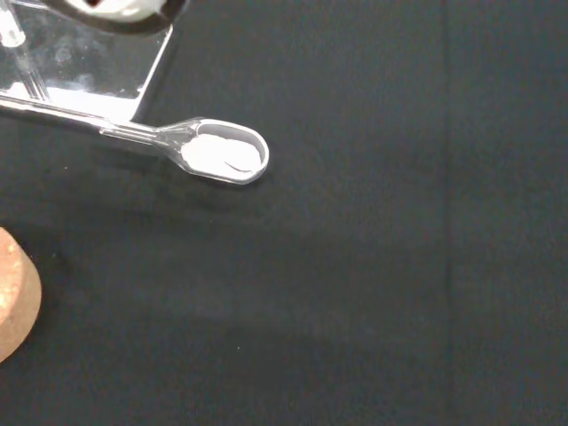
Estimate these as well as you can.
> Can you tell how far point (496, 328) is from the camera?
Approximately 11.9 in.
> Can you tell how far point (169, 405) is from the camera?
Approximately 10.7 in.
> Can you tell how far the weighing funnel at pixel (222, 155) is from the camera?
Approximately 13.3 in.
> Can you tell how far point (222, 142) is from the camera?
Approximately 13.5 in.
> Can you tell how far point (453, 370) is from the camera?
Approximately 11.4 in.
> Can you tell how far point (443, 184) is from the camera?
Approximately 13.7 in.
